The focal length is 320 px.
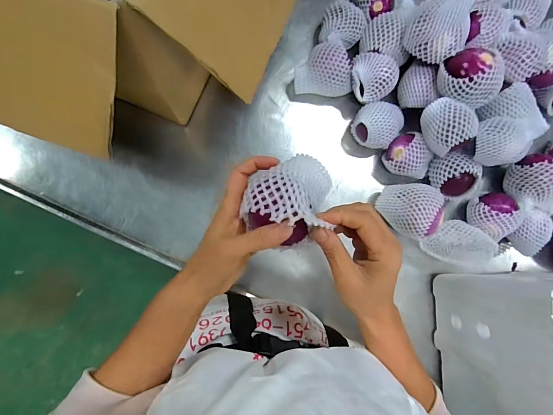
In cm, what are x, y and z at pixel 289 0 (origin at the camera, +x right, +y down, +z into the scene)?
(1.8, -25.2, 40.3)

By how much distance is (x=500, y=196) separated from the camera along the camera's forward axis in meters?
0.514

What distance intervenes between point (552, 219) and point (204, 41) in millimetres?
624

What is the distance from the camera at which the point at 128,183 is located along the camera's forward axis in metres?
0.539

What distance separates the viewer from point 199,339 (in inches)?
14.87

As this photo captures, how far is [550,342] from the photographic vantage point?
1.063ft

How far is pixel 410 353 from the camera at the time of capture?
314mm

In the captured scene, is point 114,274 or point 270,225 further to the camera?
point 114,274

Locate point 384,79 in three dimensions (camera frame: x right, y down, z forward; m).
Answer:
(0.179, -0.210, 0.526)

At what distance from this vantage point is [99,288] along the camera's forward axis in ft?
4.231

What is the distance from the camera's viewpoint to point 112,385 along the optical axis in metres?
0.281

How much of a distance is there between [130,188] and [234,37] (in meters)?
0.303

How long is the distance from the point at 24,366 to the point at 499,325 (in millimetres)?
1546

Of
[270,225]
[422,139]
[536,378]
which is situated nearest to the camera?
[270,225]

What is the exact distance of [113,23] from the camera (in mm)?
285

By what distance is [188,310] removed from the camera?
28.9 cm

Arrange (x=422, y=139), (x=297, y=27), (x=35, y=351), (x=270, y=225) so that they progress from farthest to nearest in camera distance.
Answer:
(x=35, y=351) → (x=297, y=27) → (x=422, y=139) → (x=270, y=225)

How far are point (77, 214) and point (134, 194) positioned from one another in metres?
0.091

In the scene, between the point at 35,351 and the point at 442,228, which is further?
the point at 35,351

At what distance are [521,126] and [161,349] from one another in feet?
1.892

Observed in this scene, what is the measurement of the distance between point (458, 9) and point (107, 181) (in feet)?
1.937

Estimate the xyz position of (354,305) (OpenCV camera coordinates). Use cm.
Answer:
(7.0, 8.9, 28.1)

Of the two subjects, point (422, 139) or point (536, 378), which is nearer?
point (536, 378)
